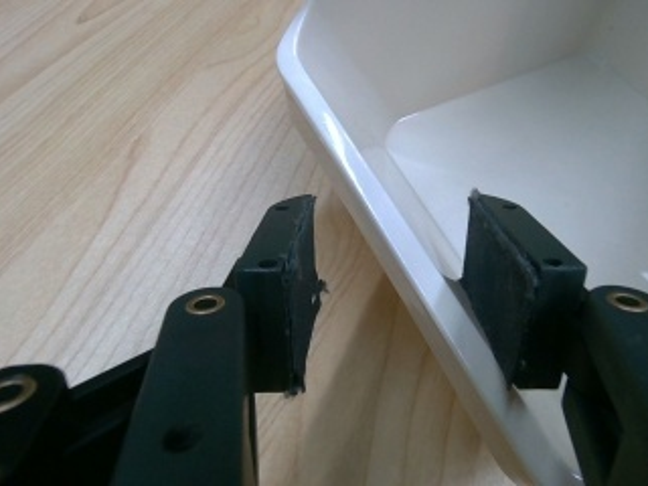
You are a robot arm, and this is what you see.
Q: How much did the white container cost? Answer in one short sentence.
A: The photo doesn't show a price, so I can't tell what it cost.
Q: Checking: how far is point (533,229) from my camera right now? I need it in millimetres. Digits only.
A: 84
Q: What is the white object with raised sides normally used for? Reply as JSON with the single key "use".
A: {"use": "holding or carrying things"}
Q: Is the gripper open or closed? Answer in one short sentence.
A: The gripper is open, with a gap between its two fingers.
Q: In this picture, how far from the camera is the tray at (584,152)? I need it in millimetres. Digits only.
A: 175
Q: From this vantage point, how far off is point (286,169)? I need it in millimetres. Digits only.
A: 170
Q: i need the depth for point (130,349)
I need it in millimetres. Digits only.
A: 137
